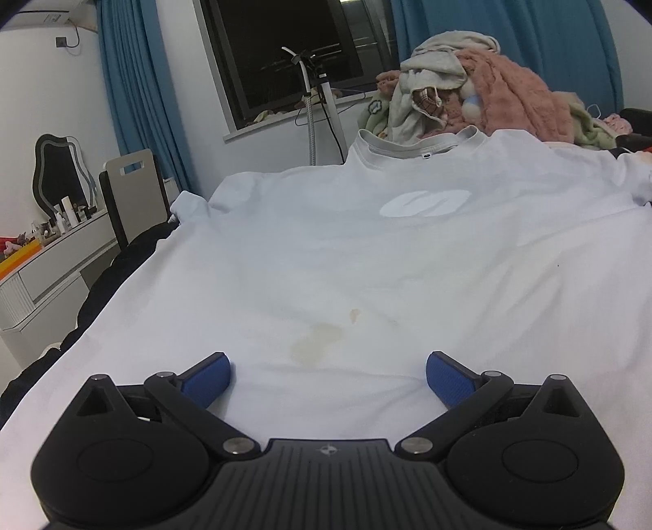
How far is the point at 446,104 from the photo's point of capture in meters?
0.883

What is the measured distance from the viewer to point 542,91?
724 mm

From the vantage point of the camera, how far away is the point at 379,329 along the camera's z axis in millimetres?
161

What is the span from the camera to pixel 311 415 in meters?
0.122

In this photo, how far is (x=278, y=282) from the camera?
0.747 ft

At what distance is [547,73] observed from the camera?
0.995 metres

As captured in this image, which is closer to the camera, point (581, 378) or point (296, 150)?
point (581, 378)

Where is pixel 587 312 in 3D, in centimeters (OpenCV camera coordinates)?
(13.6, 1.6, 11.7)

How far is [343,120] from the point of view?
1.330m

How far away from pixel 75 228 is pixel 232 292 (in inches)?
45.73

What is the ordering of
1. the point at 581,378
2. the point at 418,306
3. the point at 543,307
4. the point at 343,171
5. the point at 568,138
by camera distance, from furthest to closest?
the point at 568,138 > the point at 343,171 > the point at 418,306 > the point at 543,307 > the point at 581,378

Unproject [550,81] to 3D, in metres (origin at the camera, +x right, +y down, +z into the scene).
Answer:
(1.186, -1.076, 1.017)

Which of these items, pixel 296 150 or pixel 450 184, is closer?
pixel 450 184

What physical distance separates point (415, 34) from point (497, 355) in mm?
1589

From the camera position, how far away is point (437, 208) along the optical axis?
0.290 meters

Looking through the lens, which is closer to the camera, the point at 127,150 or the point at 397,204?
the point at 397,204

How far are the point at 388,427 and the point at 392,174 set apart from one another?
1.236 feet

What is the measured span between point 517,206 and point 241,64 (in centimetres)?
179.0

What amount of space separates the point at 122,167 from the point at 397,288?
1.222 meters

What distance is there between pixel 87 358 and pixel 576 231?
40.5cm

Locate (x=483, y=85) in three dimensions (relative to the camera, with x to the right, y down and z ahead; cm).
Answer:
(51.1, -65.3, 75.1)

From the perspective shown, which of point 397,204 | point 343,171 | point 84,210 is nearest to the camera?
point 397,204

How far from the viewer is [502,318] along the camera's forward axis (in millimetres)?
140
